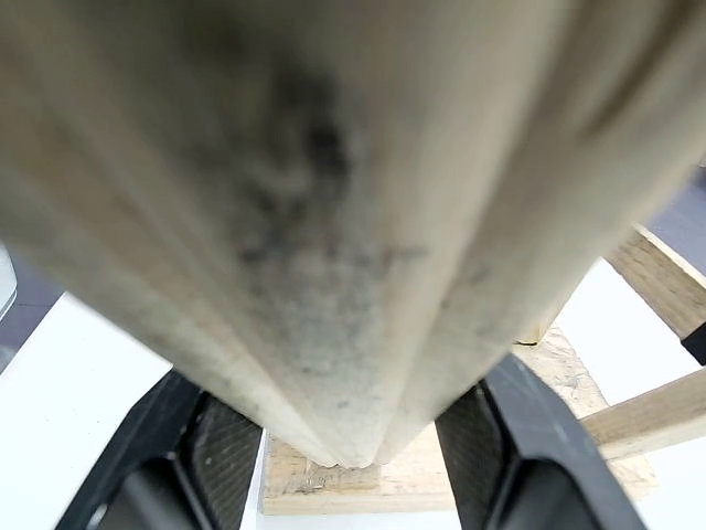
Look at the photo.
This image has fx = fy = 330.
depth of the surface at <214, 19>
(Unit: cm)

2.8 cm

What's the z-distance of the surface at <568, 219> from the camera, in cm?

3.9 cm

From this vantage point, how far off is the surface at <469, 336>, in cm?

5.5 cm

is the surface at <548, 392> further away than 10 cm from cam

No

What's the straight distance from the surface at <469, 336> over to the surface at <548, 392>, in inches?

0.9 in

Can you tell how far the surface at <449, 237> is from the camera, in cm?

4.2 cm

